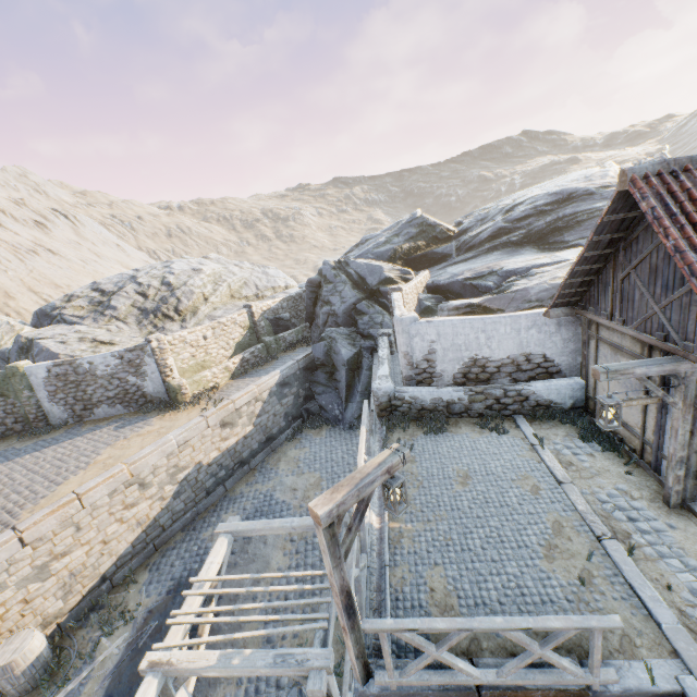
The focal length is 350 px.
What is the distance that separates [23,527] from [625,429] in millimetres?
15344

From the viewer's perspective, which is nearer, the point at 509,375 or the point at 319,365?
the point at 509,375

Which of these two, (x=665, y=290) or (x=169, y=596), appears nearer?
(x=665, y=290)

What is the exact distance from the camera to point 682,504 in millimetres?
6508

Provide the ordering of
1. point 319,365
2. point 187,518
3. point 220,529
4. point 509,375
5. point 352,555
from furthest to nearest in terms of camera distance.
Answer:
point 319,365 → point 187,518 → point 509,375 → point 220,529 → point 352,555

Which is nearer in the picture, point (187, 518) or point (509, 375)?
point (509, 375)

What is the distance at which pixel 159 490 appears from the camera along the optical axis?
40.7 ft

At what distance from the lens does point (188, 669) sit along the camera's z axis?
5.59 metres

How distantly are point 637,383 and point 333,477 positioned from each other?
10.7 meters

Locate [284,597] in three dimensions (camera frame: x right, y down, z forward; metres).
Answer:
(-1.78, 6.95, 9.73)

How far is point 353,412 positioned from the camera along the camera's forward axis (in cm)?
1738

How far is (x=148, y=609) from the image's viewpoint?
1012cm

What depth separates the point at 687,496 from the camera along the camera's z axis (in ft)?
20.9

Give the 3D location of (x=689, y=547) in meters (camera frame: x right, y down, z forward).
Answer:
(5.66, 3.29, 5.77)

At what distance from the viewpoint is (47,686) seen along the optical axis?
28.0 feet

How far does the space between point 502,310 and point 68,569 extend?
16315mm

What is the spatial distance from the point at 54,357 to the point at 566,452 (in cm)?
2175

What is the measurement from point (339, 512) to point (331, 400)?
14582 millimetres

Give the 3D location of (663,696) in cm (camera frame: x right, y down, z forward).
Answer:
(385, 425, 425)

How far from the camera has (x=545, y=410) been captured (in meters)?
9.98

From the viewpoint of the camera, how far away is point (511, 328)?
9.95m

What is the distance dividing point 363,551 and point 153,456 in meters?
9.00

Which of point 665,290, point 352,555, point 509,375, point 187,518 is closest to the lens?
point 352,555
